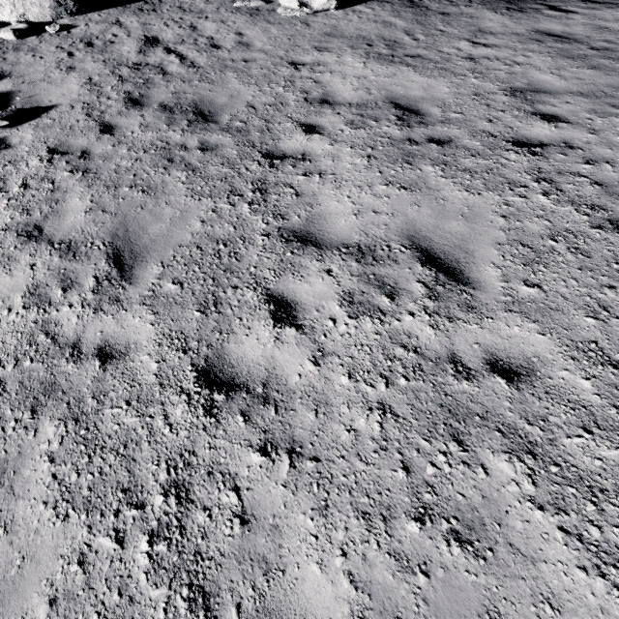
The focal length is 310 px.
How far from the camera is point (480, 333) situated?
122 inches

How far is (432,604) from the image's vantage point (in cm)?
202

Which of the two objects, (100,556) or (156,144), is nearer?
(100,556)

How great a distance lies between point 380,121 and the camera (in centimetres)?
582

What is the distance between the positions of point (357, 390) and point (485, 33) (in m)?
10.8

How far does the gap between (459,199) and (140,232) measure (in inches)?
180

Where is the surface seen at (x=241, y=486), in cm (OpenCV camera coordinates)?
(-57, 148, 258)

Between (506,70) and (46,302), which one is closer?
(46,302)

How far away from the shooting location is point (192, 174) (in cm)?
529

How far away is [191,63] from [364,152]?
20.3 ft

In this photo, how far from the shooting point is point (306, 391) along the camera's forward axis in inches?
118

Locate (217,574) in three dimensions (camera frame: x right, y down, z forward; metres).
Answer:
(-0.68, 1.95, 2.28)

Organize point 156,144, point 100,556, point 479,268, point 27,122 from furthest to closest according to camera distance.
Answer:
point 27,122 → point 156,144 → point 479,268 → point 100,556

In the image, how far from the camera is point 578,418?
8.40 feet

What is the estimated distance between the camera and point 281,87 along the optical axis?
7.10 metres

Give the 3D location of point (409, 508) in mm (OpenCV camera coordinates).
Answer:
(758, 1505, 2344)

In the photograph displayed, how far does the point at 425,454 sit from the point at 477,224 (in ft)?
9.67

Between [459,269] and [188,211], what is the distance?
155 inches

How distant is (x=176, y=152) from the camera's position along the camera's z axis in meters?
5.71

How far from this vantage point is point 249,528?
241 centimetres

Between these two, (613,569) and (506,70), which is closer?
(613,569)

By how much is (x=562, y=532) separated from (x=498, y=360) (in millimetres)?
1320

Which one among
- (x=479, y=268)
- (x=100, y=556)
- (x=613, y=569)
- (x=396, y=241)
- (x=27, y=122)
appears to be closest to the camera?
(x=613, y=569)
